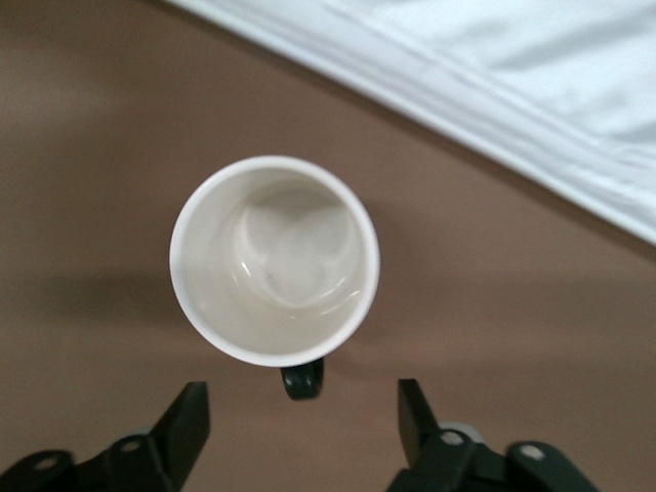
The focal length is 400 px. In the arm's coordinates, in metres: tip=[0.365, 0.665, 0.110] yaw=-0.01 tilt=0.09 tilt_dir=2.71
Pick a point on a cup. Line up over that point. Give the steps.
Cup: pixel (274, 258)
Where the gripper would land: (311, 369)
Offset right in the picture ≈ -0.029 m
Offset up in the picture ≈ 0.047 m
Picture right, in the arm's axes = (cos(yaw), sin(yaw)) = (cos(-0.01), sin(-0.01)) = (1.000, -0.010)
Picture up, in the arm's axes = (-sin(yaw), cos(yaw)) = (0.010, 1.000)
Move = offset right × picture right + offset up × picture up = -0.029 × (1.000, -0.010) + 0.047 × (0.010, 1.000) = (-0.029, 0.047) m
Target = tip + move = (0.365, 0.665) + (-0.029, 0.047) = (0.336, 0.712) m
Length of the move = √((-0.029)² + 0.047²) = 0.055 m
Already lined up (within 0.02 m)? 0.055 ≥ 0.02, so no
